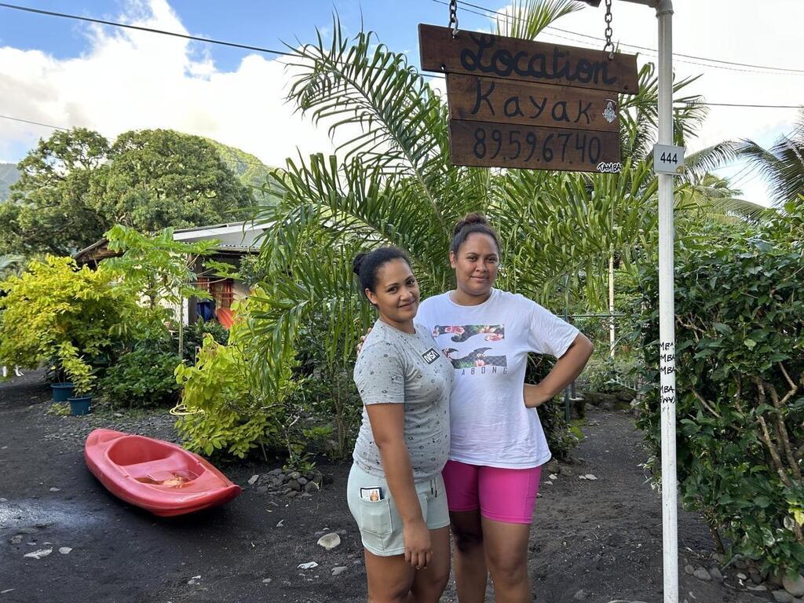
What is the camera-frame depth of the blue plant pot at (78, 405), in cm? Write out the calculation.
Opposite edges: (69, 405), (91, 405)
Real span across the view ≈ 31.1 cm
Span in pixels = 91 - 69 = 22 px
Focal length ≈ 590 px
Depth = focal length × real span / span in pixels = 590 × 31.1 / 22 = 834.0 cm
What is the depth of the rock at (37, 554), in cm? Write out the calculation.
Opposite edges: (23, 557), (52, 549)
Real span across the view ≈ 20.0 cm
Span in pixels = √((52 - 23)² + (557 - 549)²) = 30 px
Depth = focal length × real span / span in pixels = 590 × 20.0 / 30 = 393.3 cm
